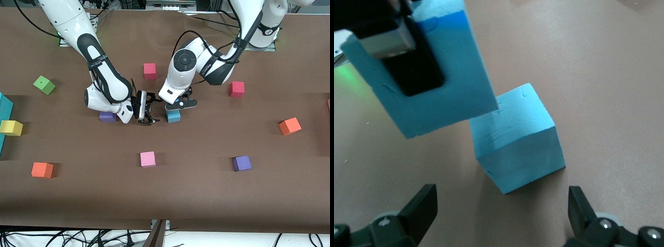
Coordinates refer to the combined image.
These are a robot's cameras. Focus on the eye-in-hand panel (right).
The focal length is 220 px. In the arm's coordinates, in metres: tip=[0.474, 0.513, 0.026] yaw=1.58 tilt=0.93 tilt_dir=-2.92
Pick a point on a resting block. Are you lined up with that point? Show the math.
Resting block: at (518, 137)
Where the gripper would land, going straight down: (520, 210)
Error right in the picture ≈ 0.017 m
Error up in the picture ≈ 0.029 m
Picture right, in the arm's axes = (cos(yaw), sin(yaw)) = (cos(1.58), sin(1.58)) = (-0.009, 1.000)
Picture up, in the arm's axes = (-sin(yaw), cos(yaw)) = (-1.000, -0.009)
Move = error right * picture right + error up * picture up = 0.017 * (-0.009, 1.000) + 0.029 * (-1.000, -0.009) = (-0.029, 0.017) m
Target = tip + move = (0.474, 0.513) + (-0.029, 0.017) = (0.445, 0.530) m
Length of the move = sqrt((-0.029)^2 + 0.017^2) = 0.034 m
Lined up (within 0.02 m)? 0.034 >= 0.02, so no
